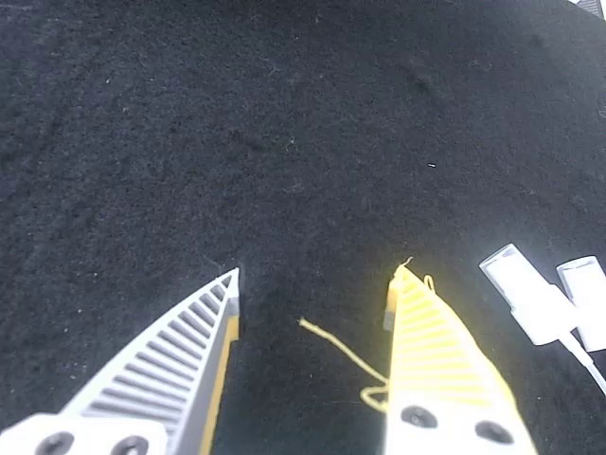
### From where this photo was taken, how far away is point (397, 296)? Reply in plain English.
Looking through the camera, point (397, 296) is about 12.5 cm away.

### What depth does the camera see point (241, 71) at? Reply in plain English.
Point (241, 71) has a depth from the camera of 20.3 cm.

### Checking: how far is point (535, 301) from my camera right now? Reply in plain English.
The camera sees point (535, 301) at a depth of 18.8 cm.

### Tell me the distance from the camera to point (308, 225). Reply in plain English.
Point (308, 225) lies at roughly 18.2 cm from the camera.

